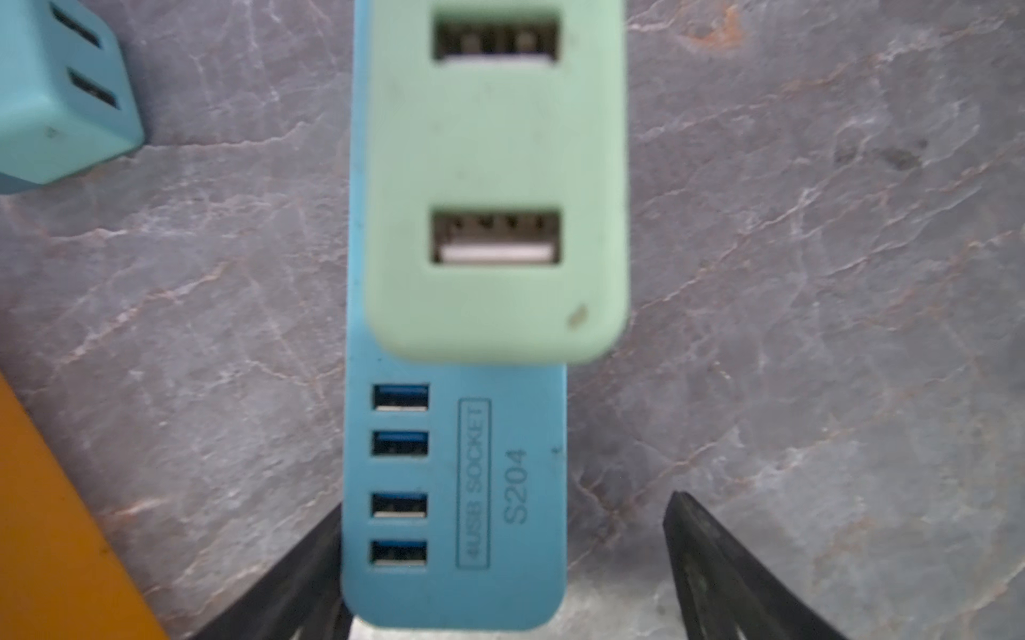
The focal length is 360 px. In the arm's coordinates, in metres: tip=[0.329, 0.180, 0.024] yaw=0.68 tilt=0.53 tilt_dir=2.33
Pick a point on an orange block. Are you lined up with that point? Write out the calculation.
Orange block: pixel (104, 607)
Going straight down, the gripper lands at: (512, 514)
Error right in the picture ≈ -0.114 m
Error up in the picture ≈ -0.028 m
Picture right, in the arm's axes = (cos(yaw), sin(yaw)) = (cos(0.68), sin(0.68)) = (0.778, 0.629)
Picture up, in the arm's axes = (-sin(yaw), cos(yaw)) = (-0.629, 0.778)
Move = error right × picture right + error up × picture up = -0.114 × (0.778, 0.629) + (-0.028) × (-0.629, 0.778) = (-0.071, -0.093) m
Target = tip + move = (0.329, 0.180) + (-0.071, -0.093) = (0.258, 0.087) m
Distance to move = √((-0.071)² + (-0.093)²) = 0.117 m
Lined up (within 0.02 m)? 0.117 ≥ 0.02, so no
